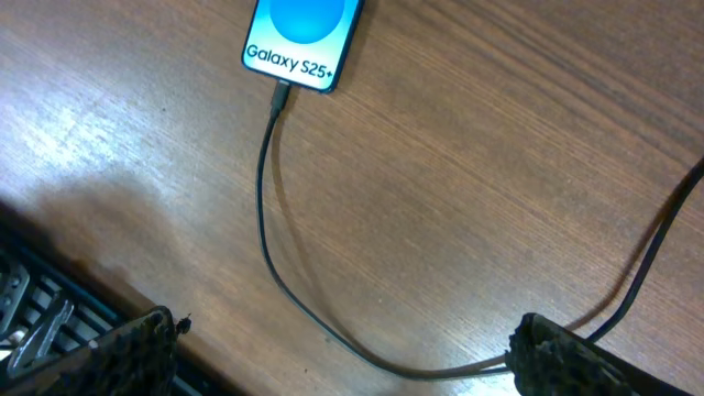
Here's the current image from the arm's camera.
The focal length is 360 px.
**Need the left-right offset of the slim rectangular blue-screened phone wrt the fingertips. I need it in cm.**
3.4 centimeters to the left

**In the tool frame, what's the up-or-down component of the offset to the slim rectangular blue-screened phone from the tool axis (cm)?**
7.5 centimeters up

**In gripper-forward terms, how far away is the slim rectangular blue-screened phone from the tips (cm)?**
20.5 centimeters

